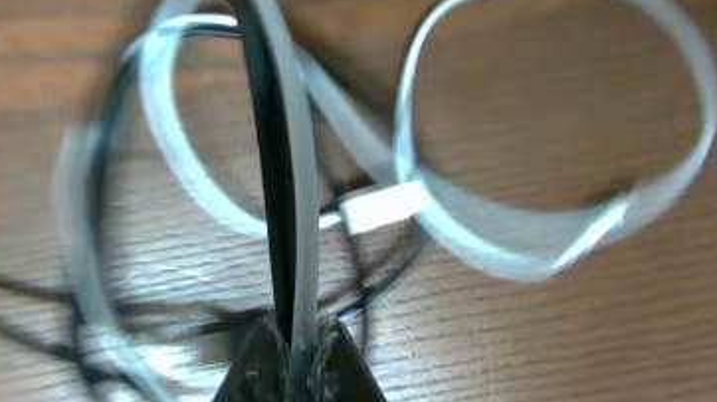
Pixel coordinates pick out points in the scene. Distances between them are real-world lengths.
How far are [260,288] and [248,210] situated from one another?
0.029 metres

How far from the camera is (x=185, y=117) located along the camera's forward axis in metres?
0.218

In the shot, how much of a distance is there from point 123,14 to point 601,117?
16.9cm

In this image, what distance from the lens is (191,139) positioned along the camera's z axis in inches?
8.64

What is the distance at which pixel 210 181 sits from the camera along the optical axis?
0.223 m

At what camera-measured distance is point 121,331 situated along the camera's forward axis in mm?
229

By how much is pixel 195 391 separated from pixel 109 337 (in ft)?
0.121

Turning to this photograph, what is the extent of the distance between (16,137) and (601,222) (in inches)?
8.23

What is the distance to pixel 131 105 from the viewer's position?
0.215m

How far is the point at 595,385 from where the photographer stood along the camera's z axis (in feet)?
0.822

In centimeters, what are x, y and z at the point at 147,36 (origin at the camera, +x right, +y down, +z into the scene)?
(-7.3, -5.6, 21.2)

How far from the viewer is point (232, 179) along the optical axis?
0.733ft

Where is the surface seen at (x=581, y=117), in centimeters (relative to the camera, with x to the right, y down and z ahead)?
(7.7, -2.9, 23.2)

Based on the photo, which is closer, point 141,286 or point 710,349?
point 141,286

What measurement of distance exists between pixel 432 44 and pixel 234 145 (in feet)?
0.252

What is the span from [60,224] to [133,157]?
36 mm

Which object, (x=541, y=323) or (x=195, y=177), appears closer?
(x=195, y=177)

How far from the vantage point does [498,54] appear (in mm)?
225

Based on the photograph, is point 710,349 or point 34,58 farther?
point 710,349

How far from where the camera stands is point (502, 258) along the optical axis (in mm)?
238

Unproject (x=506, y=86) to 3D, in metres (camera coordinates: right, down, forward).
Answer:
(0.050, -0.040, 0.227)
